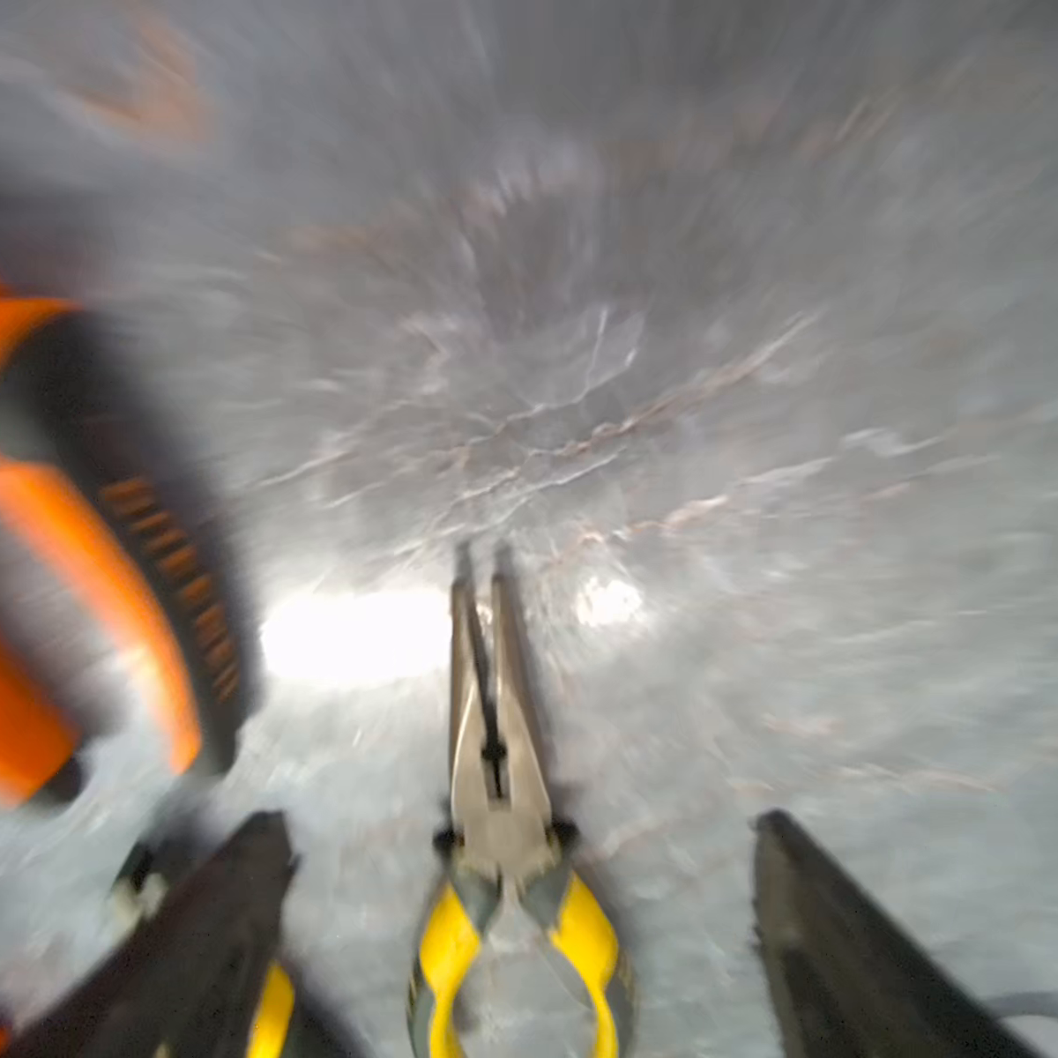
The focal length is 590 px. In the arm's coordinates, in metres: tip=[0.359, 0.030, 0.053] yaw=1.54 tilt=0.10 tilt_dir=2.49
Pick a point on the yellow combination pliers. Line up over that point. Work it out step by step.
Yellow combination pliers: at (503, 846)
Going straight down, the gripper lands at: (505, 693)
Offset right in the picture: about -0.001 m
Offset up in the picture: about -0.039 m
Picture right, in the arm's axes = (cos(yaw), sin(yaw)) = (cos(1.54), sin(1.54)) = (0.031, 1.000)
Picture up, in the arm's axes = (-sin(yaw), cos(yaw)) = (-1.000, 0.031)
Move = offset right * picture right + offset up * picture up = -0.001 * (0.031, 1.000) + (-0.039) * (-1.000, 0.031) = (0.039, -0.002) m
New position = tip + move = (0.359, 0.030) + (0.039, -0.002) = (0.398, 0.028) m
Distance to move = sqrt(0.039^2 + (-0.002)^2) = 0.039 m
Already lined up (within 0.02 m)? 0.039 >= 0.02, so no
